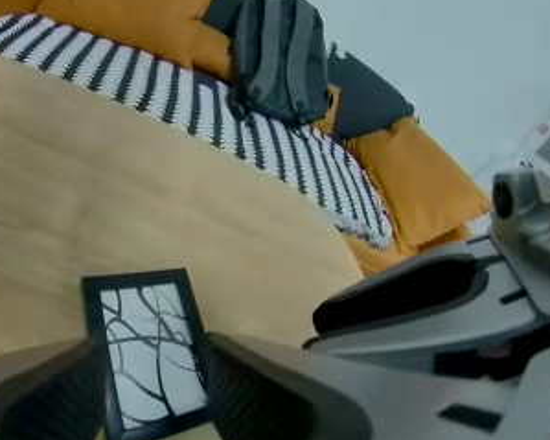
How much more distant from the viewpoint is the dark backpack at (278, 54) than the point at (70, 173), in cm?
about 55 cm

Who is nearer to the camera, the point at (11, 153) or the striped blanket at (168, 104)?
the point at (11, 153)

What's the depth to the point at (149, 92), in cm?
about 56 cm

